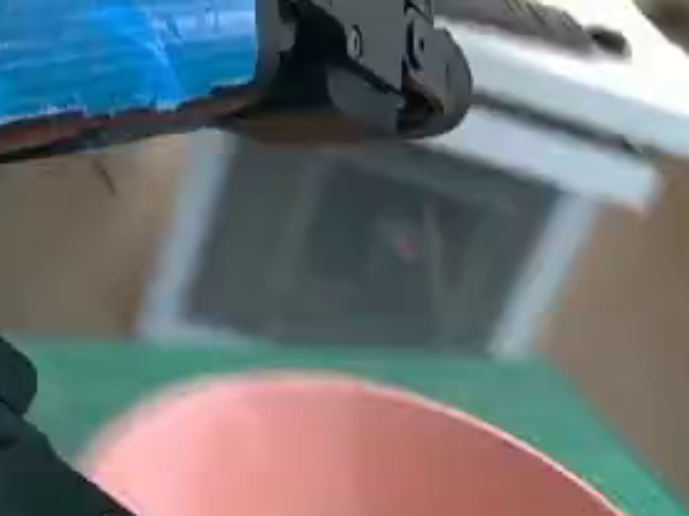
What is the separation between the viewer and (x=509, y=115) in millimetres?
1264

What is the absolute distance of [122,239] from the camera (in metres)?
1.841

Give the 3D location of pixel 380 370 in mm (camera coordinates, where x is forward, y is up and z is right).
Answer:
(556, -64, 19)

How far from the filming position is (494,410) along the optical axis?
0.558 meters

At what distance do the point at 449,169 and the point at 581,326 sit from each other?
1312mm

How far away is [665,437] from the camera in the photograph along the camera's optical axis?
2170 mm

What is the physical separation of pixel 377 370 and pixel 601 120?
2.582 feet

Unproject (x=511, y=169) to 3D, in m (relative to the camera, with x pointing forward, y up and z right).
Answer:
(1.302, 0.116, 0.218)

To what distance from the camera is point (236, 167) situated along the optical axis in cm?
130.7

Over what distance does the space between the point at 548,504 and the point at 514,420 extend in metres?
0.199

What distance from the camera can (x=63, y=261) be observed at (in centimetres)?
169.5

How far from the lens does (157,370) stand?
48.7 centimetres

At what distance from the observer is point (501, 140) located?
1263mm

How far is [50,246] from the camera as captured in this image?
172.6 cm

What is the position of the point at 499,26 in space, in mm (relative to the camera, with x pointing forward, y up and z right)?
(1312, 309, 204)

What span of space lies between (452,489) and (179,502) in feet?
0.357
